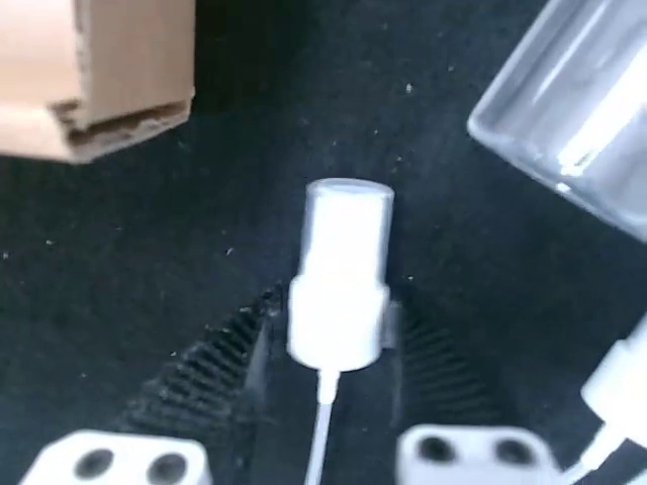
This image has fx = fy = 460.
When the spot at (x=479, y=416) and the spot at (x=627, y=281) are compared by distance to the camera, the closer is the spot at (x=479, y=416).
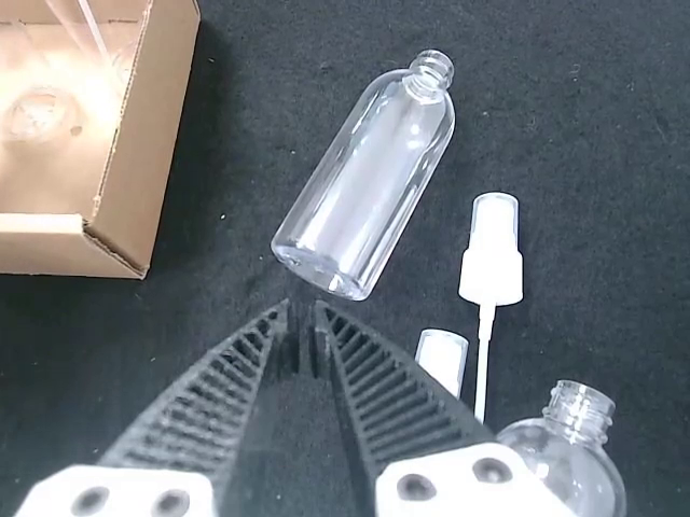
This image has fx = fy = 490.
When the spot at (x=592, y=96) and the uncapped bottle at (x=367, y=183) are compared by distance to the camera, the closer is the uncapped bottle at (x=367, y=183).
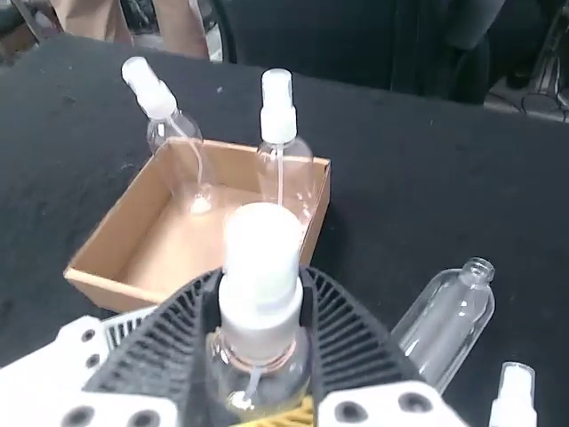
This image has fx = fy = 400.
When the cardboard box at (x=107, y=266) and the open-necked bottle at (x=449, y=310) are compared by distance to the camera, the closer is the open-necked bottle.
